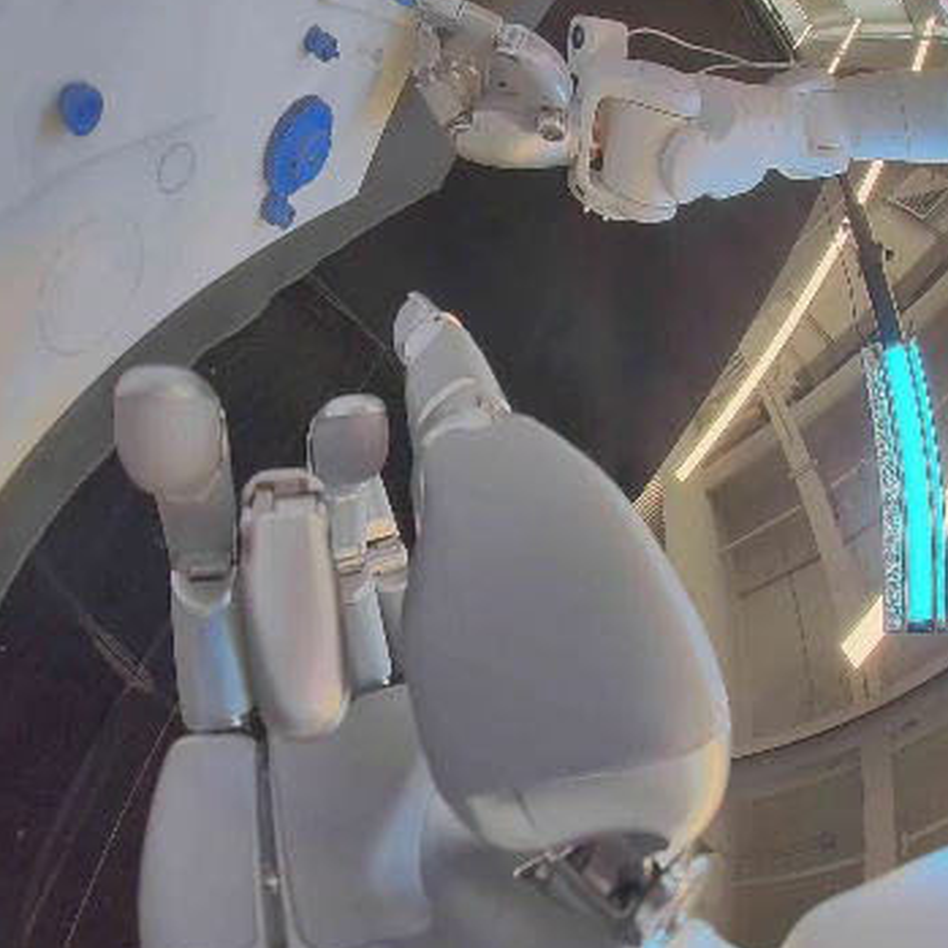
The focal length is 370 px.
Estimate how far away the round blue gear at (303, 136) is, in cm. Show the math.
True size ≈ 6.0 cm
Edges: (275, 194), (321, 101)
Apparent size = √((321 − 275)² + (194 − 101)²) = 104 px
Depth = focal length × true size ÷ apparent size = 370 × 6.0 ÷ 104 = 21.3 cm
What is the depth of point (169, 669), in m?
0.493
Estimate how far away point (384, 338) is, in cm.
86.3
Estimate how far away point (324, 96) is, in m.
0.200
